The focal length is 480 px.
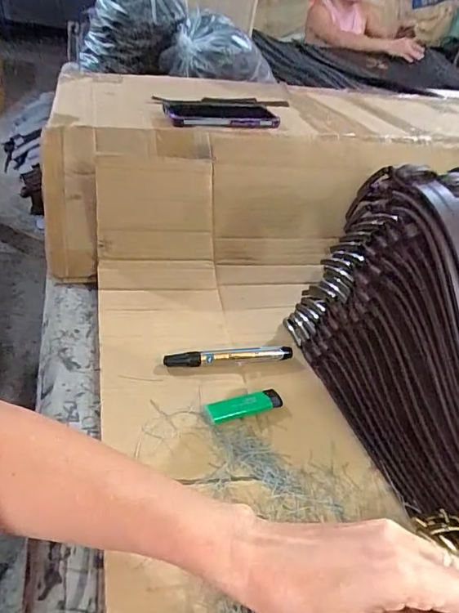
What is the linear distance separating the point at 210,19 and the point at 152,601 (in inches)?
46.90

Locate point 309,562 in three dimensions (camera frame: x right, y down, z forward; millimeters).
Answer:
(41, 131, 245)

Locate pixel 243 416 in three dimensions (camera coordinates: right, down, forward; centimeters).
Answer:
(1.4, 10.9, 47.4)

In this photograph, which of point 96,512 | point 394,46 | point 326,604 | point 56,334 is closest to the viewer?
point 326,604

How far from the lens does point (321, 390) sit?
1.710 ft

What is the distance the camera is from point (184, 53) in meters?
1.15

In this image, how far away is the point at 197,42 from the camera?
113.3cm

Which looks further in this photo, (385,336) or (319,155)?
(319,155)

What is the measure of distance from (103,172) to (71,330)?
0.22 metres

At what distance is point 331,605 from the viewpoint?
0.23 m

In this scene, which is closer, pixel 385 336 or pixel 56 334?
pixel 385 336

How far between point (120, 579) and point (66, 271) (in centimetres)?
38.4

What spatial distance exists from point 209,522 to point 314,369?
292 mm

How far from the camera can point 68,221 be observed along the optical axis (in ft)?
2.04

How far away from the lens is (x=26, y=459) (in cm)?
30.3

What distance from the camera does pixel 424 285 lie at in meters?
0.43

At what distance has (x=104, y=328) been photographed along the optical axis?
543 mm

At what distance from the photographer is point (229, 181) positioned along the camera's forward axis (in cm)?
65.3

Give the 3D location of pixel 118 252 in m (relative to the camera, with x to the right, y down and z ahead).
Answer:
(-0.143, -0.069, 0.619)

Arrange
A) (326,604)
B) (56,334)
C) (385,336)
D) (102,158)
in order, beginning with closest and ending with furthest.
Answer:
(326,604), (385,336), (56,334), (102,158)

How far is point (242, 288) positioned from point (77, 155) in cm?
28.7

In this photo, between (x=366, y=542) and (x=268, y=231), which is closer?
(x=366, y=542)

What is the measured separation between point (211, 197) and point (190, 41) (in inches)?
26.55
